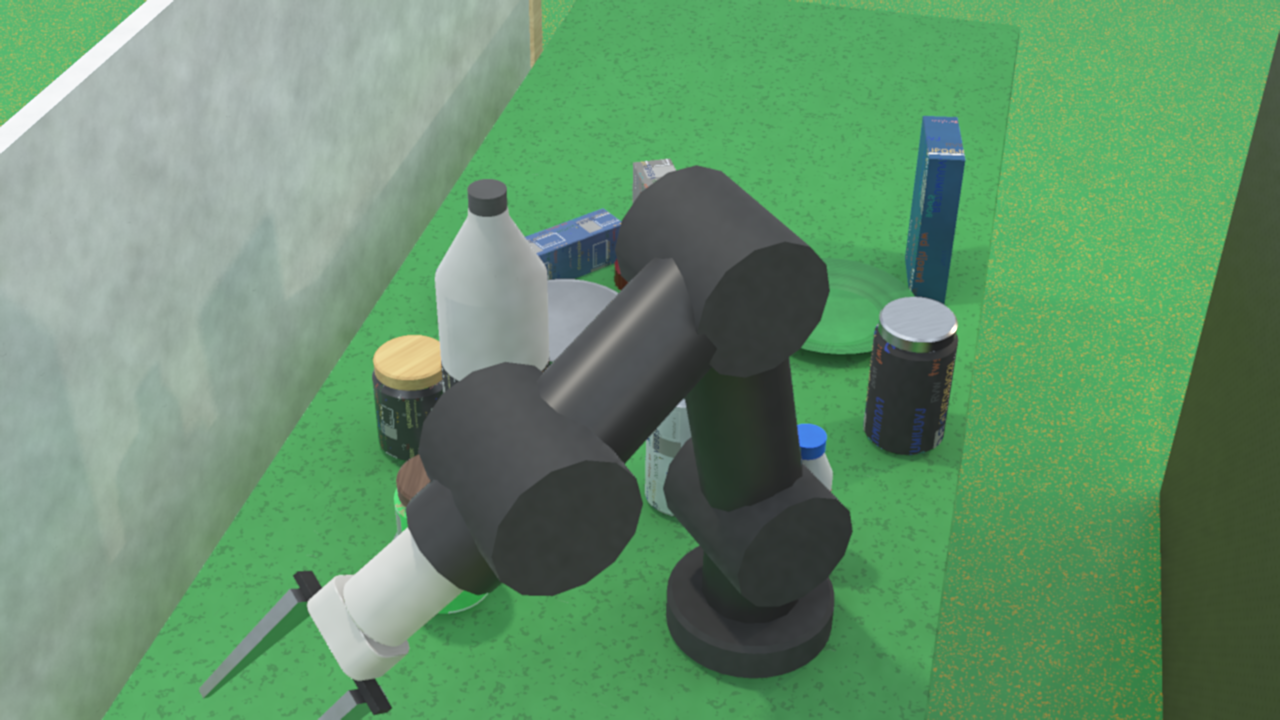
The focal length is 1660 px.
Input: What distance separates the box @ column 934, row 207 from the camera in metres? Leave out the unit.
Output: 1.63
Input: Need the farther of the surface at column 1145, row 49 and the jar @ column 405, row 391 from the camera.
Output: surface at column 1145, row 49
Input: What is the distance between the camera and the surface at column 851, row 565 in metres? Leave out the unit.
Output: 1.38
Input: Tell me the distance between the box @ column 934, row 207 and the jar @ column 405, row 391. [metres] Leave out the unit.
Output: 0.55
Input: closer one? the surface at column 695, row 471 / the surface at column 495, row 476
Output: surface at column 495, row 476
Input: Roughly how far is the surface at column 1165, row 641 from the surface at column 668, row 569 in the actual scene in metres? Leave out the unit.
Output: 1.22
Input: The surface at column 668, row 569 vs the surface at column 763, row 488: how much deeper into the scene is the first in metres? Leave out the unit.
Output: 0.18
